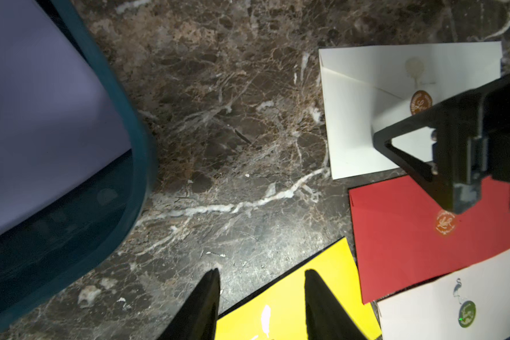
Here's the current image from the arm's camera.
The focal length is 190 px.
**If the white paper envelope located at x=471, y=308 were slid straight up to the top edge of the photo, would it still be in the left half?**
no

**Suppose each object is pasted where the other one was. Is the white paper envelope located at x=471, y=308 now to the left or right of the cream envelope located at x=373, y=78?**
left

